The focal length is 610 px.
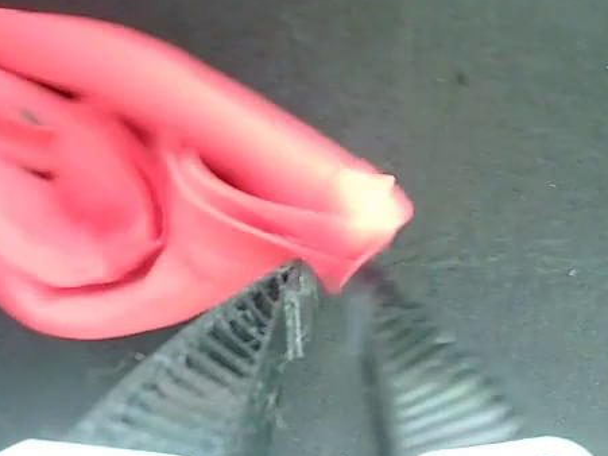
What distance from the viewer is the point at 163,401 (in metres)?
0.094

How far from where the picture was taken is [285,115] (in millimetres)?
256

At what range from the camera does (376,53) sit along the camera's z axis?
252 millimetres

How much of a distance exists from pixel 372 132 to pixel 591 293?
0.391 feet

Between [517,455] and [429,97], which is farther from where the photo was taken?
[429,97]

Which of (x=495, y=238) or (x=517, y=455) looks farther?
(x=495, y=238)

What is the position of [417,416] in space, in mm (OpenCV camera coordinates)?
(16, 27, 88)

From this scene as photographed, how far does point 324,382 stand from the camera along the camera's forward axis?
27.3 cm

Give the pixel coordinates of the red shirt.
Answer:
(151, 204)

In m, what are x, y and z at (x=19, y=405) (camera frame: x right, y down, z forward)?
(-0.121, 0.075, 0.275)

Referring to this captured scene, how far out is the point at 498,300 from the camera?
267mm

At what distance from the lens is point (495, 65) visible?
0.825ft

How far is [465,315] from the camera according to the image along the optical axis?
0.881 feet

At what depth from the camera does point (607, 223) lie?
261 mm

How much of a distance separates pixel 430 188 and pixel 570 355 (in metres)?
0.098

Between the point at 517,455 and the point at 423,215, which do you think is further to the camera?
the point at 423,215

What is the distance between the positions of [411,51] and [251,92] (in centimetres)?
7.0

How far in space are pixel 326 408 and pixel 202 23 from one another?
0.173 meters
